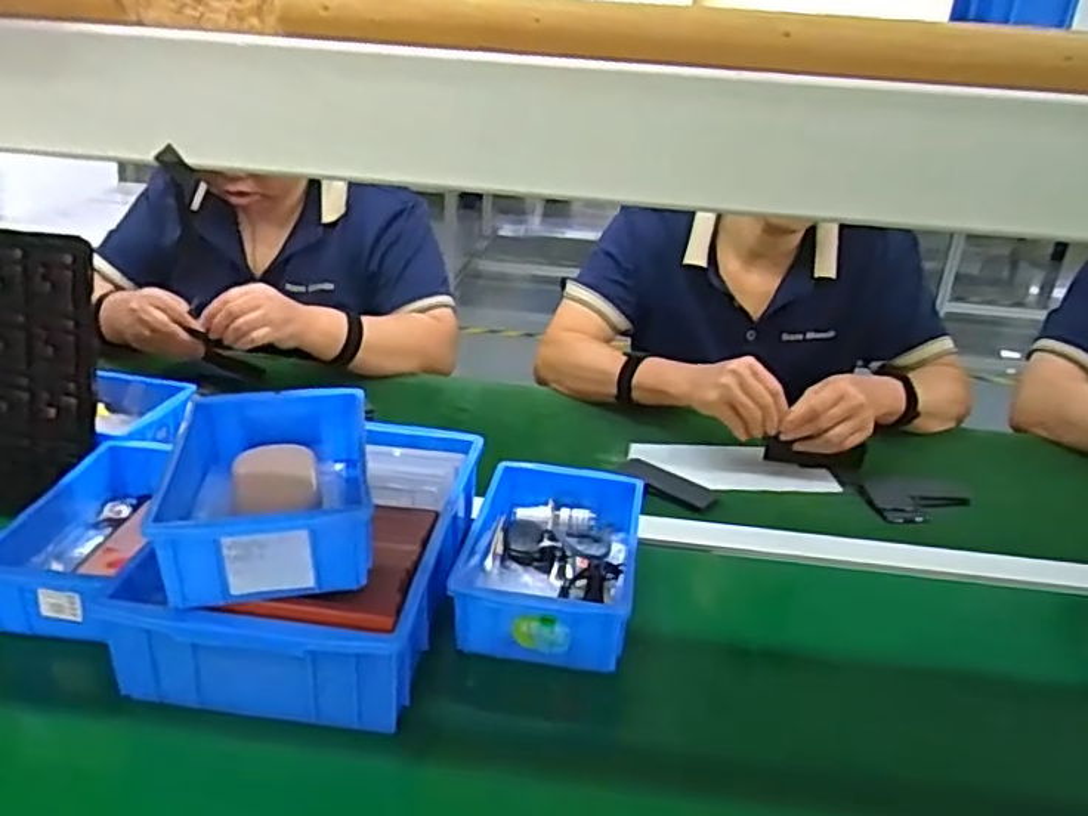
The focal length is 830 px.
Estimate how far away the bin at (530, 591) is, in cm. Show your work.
Endpoints: (560, 466), (530, 662)
True span ≈ 16.5 cm
Span in pixels = √((560 − 530)² + (662 − 466)²) = 198 px
Depth = focal length × true span ÷ span in pixels = 830 × 16.5 ÷ 198 = 69.2 cm
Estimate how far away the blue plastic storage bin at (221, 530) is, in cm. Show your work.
Endpoints: (145, 521), (372, 521)
True span ≈ 16.4 cm
Span in pixels = 372 − 145 = 227 px
Depth = focal length × true span ÷ span in pixels = 830 × 16.4 ÷ 227 = 60.0 cm
